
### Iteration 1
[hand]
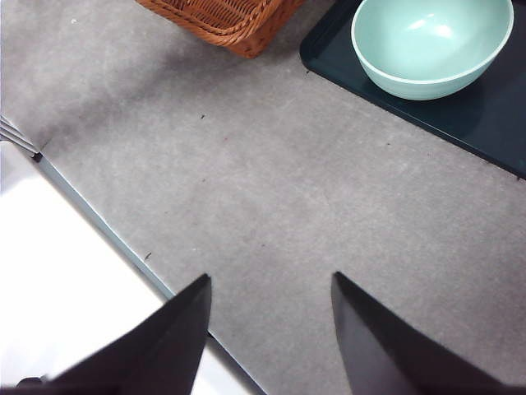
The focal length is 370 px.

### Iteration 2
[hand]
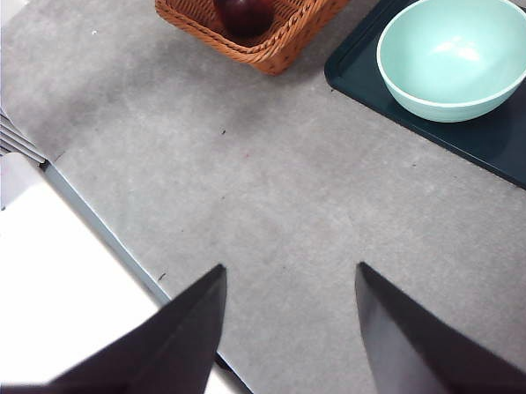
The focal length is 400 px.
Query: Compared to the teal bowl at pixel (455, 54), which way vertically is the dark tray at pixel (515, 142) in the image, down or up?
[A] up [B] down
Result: [B]
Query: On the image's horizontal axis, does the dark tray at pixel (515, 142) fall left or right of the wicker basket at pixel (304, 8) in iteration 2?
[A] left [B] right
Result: [B]
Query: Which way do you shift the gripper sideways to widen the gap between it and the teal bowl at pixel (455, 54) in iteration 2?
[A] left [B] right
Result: [A]
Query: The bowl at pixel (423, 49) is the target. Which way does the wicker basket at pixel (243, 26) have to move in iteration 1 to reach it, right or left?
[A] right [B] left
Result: [A]
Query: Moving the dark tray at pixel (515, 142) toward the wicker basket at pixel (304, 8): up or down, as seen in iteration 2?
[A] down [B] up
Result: [B]
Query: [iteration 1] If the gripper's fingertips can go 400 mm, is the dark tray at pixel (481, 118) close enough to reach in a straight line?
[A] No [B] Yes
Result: [B]
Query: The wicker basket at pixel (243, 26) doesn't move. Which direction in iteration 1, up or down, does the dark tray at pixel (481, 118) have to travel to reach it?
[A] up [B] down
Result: [A]
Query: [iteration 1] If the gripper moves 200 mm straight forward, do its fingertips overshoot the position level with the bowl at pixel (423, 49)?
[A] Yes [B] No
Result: [B]
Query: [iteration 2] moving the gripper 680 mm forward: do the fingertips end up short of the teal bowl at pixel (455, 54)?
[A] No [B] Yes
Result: [A]
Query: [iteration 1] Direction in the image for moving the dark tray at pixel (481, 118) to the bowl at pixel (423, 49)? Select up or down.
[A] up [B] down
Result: [A]
